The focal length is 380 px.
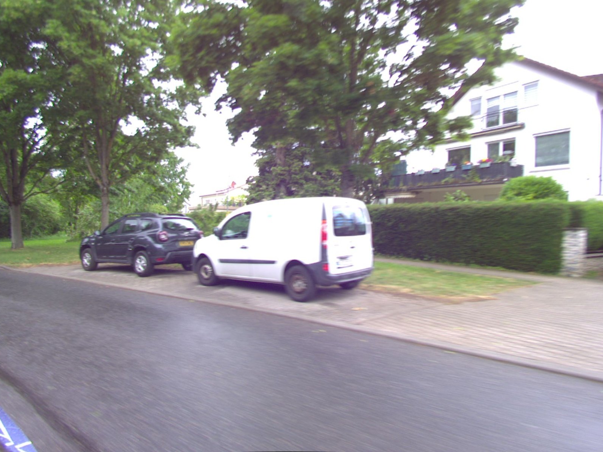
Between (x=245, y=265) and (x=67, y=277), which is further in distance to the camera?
(x=67, y=277)

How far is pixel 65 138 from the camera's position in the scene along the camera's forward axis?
18614 mm

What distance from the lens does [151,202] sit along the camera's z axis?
2690 cm

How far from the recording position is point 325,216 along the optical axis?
6374mm

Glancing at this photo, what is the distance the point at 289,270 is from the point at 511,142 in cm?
2236

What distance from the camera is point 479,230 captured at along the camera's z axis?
11.7 metres

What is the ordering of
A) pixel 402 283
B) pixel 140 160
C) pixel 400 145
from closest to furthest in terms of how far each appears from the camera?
pixel 402 283, pixel 400 145, pixel 140 160

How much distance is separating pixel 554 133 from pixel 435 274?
14638 millimetres

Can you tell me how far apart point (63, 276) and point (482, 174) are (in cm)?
1926

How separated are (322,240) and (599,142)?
60.8 ft

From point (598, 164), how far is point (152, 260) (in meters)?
20.1

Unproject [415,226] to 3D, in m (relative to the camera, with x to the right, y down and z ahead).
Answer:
(4.03, 0.03, 13.37)

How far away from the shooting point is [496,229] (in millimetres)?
11225

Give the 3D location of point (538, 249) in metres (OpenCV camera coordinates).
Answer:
(6.38, 0.60, 10.32)

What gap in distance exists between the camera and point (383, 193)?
26.0m

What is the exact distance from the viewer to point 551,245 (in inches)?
397

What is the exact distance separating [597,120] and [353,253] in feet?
58.9

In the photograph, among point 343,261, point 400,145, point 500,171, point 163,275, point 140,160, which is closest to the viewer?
point 343,261

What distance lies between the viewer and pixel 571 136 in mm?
18512

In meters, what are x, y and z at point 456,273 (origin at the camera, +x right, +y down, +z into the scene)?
(3.96, 1.19, 9.74)

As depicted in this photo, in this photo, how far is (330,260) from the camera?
20.9ft

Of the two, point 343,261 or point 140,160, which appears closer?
point 343,261

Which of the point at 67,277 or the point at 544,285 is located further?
the point at 67,277
